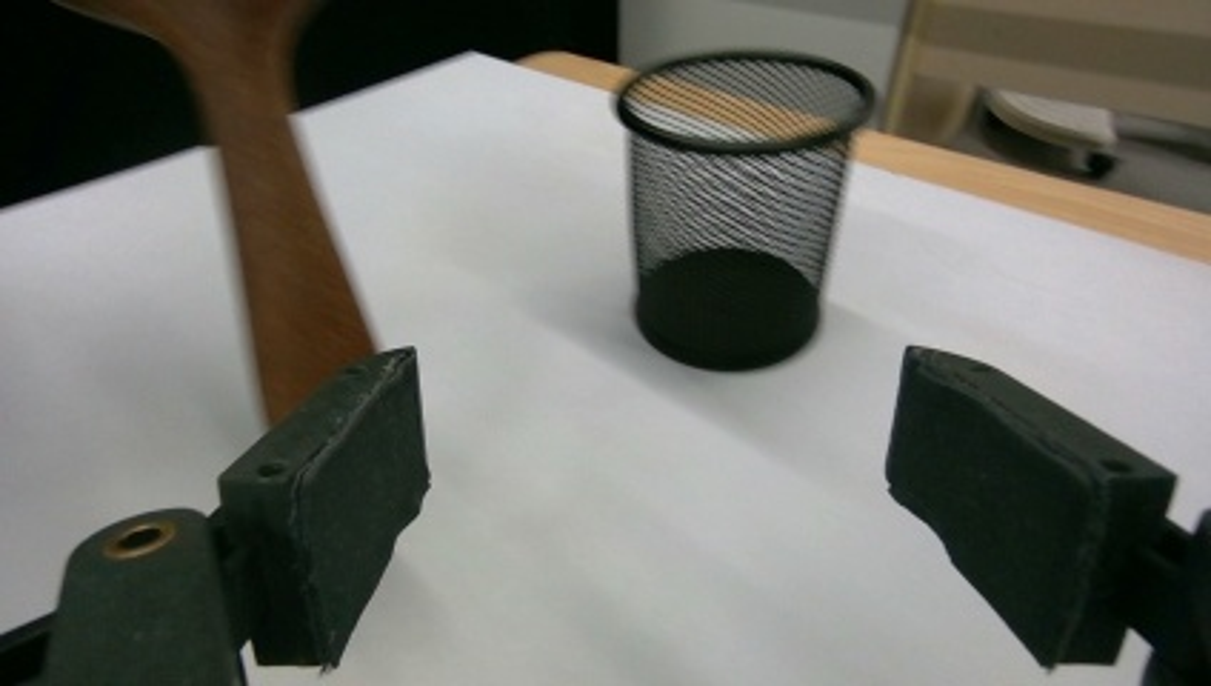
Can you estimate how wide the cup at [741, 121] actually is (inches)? 2.9 inches
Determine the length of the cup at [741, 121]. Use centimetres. 12.5 centimetres
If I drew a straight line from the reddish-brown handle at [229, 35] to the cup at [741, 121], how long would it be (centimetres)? 19.0 centimetres
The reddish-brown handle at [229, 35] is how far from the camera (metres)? 0.125 metres
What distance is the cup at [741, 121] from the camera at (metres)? 0.257 metres
